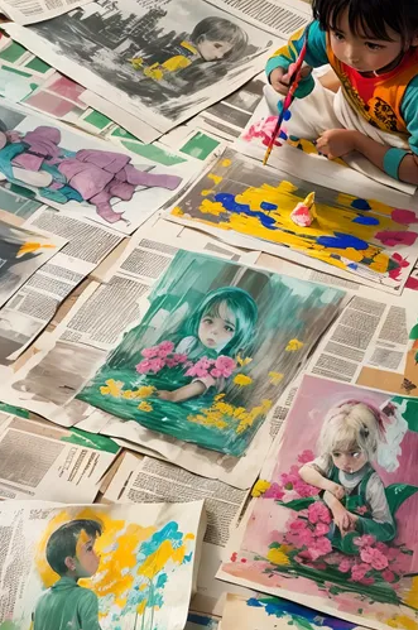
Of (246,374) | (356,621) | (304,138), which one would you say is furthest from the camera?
(304,138)

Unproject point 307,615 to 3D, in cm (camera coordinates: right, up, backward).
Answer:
(12, -35, -115)

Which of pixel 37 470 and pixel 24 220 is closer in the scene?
pixel 37 470

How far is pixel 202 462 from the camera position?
4.22 feet

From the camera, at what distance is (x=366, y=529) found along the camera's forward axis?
1225mm

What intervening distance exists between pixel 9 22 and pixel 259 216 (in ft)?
2.20

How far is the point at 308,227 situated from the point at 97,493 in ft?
1.82

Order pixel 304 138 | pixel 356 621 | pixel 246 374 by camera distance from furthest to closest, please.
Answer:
pixel 304 138
pixel 246 374
pixel 356 621

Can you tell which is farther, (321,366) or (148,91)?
(148,91)

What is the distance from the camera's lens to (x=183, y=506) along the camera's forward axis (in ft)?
4.04

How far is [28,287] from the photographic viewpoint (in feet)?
4.83

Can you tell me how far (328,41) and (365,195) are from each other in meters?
0.25

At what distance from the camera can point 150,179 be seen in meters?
1.59

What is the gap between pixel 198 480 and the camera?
127 cm

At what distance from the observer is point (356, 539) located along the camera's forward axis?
1.22m

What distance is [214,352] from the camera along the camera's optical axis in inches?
54.7

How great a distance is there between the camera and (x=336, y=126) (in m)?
1.64

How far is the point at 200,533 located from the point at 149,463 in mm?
132

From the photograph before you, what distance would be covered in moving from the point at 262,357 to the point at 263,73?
631mm

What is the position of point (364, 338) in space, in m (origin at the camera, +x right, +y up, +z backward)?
(0.23, -0.03, -1.42)

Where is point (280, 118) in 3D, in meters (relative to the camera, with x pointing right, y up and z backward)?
(0.12, 0.32, -1.59)

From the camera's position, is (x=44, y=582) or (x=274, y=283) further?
(x=274, y=283)

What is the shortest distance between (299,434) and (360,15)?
0.59 meters
